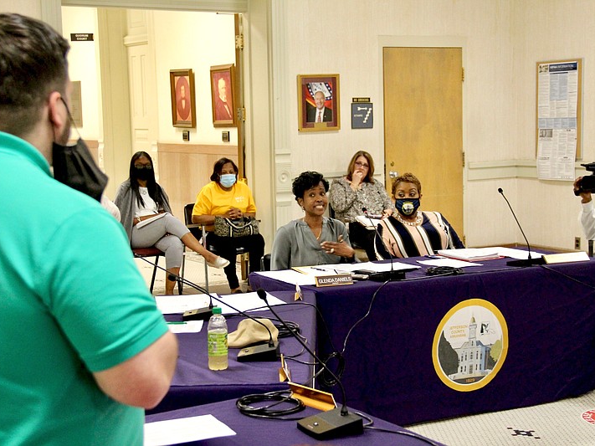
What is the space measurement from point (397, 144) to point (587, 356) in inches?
148

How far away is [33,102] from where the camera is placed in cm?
99

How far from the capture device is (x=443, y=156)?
776 cm

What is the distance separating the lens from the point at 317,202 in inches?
179

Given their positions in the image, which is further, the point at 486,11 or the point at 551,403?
the point at 486,11

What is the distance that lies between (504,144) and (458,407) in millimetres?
4906

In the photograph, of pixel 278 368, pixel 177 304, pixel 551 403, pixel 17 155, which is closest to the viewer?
pixel 17 155

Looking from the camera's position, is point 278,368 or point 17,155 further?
point 278,368

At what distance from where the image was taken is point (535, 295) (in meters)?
3.83

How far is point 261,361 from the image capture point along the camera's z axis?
2344 millimetres

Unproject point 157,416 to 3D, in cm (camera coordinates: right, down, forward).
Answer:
(-30, 42, 175)

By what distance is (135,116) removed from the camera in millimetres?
9951

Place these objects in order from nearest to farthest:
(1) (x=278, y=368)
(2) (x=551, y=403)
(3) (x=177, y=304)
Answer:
1. (1) (x=278, y=368)
2. (3) (x=177, y=304)
3. (2) (x=551, y=403)

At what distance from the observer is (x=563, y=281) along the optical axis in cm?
390

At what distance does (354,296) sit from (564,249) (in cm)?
482

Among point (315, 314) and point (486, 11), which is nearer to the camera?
point (315, 314)

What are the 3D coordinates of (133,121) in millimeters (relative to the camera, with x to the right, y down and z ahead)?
(-2050, -1266, 10038)

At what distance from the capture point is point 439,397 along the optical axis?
367cm

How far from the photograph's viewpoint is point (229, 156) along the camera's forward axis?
8136mm

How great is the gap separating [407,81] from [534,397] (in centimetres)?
421

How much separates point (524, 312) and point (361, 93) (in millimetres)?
3802

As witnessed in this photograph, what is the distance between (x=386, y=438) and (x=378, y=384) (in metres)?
1.94

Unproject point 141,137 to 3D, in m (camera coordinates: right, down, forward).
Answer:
(-1.92, -1.05, 9.91)
